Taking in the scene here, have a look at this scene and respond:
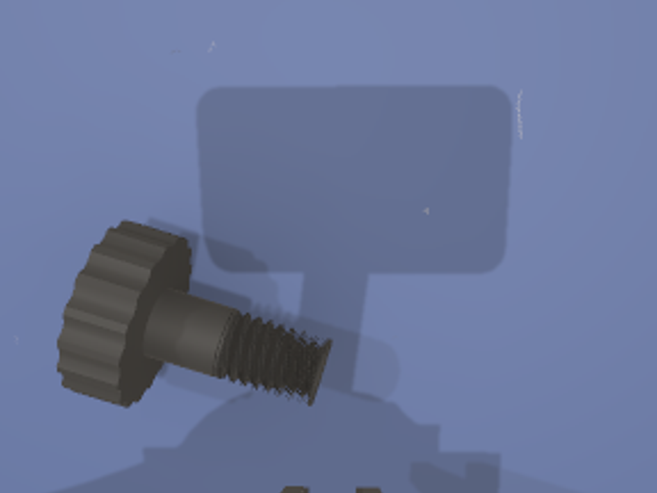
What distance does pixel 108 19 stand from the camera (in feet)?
0.501

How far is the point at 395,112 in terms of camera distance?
0.149 metres

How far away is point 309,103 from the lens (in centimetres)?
15.1

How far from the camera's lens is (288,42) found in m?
0.149

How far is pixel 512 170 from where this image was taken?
0.148 meters

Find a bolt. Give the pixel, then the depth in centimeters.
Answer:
(167, 325), 13.5 centimeters

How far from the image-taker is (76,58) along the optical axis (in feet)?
0.509

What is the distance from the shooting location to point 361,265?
0.510 ft
